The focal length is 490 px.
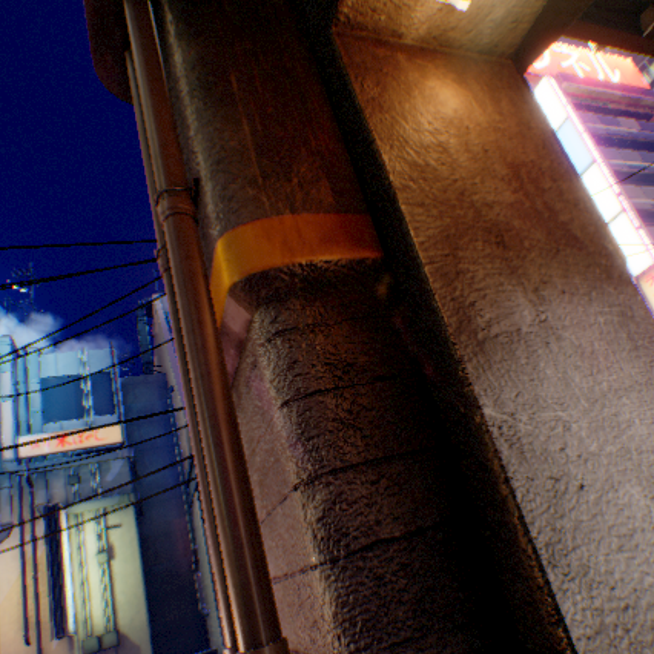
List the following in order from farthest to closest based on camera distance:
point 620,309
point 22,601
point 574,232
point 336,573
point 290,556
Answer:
1. point 22,601
2. point 574,232
3. point 620,309
4. point 290,556
5. point 336,573

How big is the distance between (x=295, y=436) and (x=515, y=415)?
1083 millimetres

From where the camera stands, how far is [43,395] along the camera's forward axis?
16.6 metres

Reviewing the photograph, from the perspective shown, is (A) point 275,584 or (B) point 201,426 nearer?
(B) point 201,426

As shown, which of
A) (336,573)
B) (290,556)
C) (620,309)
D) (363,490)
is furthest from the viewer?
(620,309)

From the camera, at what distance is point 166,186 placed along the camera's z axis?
332cm

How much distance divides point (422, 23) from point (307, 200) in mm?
1612

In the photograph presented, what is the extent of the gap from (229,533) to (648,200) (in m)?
35.7

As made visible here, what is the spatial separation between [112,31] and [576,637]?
531cm

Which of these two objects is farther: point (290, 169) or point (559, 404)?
point (290, 169)

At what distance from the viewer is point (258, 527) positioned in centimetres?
241

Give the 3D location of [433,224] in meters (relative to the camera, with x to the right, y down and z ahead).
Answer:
(0.60, -0.56, 2.78)

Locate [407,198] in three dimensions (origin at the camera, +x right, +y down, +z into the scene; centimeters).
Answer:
(46, -71, 283)

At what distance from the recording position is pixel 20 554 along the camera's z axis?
14034 millimetres

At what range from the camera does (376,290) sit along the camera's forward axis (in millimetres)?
2923

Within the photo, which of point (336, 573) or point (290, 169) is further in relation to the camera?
point (290, 169)

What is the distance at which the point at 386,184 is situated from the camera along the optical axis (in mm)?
2926

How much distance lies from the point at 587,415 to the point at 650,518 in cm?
56

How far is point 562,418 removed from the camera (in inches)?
92.4

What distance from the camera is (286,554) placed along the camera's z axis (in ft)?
8.78

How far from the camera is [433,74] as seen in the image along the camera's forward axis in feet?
11.7

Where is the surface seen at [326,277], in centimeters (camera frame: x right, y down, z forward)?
(1, -27, 284)

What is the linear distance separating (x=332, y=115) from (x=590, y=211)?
1869 mm
